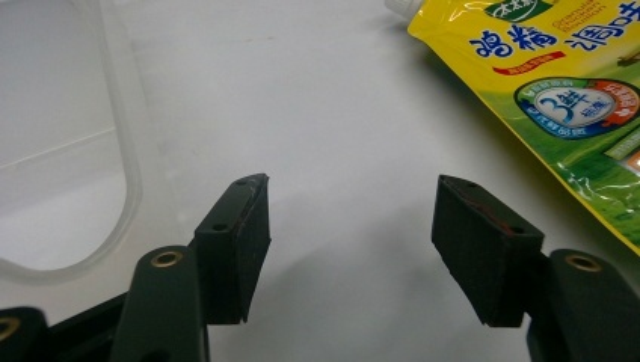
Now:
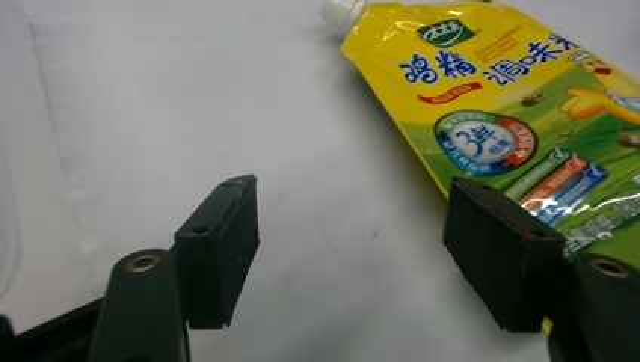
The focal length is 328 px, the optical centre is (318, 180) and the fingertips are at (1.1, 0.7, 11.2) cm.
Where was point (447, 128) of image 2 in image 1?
[529, 96]
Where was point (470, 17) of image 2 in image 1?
out of view
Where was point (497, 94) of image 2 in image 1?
[585, 59]
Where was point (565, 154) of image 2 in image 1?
out of view
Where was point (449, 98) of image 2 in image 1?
[528, 68]
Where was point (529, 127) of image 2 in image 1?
[630, 86]
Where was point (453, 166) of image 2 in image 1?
[541, 131]
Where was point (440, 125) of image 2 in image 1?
[520, 94]
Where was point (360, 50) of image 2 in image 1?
[427, 30]
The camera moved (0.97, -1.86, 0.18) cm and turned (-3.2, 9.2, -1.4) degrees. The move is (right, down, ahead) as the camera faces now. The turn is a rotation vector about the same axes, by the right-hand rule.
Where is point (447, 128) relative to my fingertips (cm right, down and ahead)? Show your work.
In image 1: (529, 96)
Lens distortion: small
With the camera's turn undone = (529, 96) rotated by (3.2, -9.2, 1.4) degrees = (465, 88)
Parallax in y = 88 - 128 = -40 px
Pixels from centre = 88 - 180 = -92 px
Depth = (focal length · move down - pixels from centre · move ahead) / parallax = (328 · (-1.86) - (-92) · 0.18) / (-40) = (-610.08 - (-16.56)) / (-40) = -593.52 / (-40) = 14.8 cm
Right of the camera = (x - centre x) · depth / focal length = (447 - 318) · 14.8 / 328 = 5.8 cm
Down from the camera = (y - centre y) · depth / focal length = (128 - 180) · 14.8 / 328 = -2.3 cm
Offset = (right, down, depth) - fingertips = (5.8, -2.3, 14.8) - (1.1, 0.7, 11.2) = (4.7, -3.0, 3.6) cm
If I closed now, would that point be between the fingertips? no
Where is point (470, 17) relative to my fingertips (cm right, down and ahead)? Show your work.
In image 1: out of view, so can't triangulate
Depth by eye ≈ 20.0 cm
Right of the camera ≈ 9.4 cm
Down from the camera ≈ -10.1 cm
Offset = (right, down, depth) - fingertips = (9.4, -10.1, 20.0) - (1.1, 0.7, 11.2) = (8.3, -10.8, 8.8) cm
If I closed now, would that point be between the fingertips? no
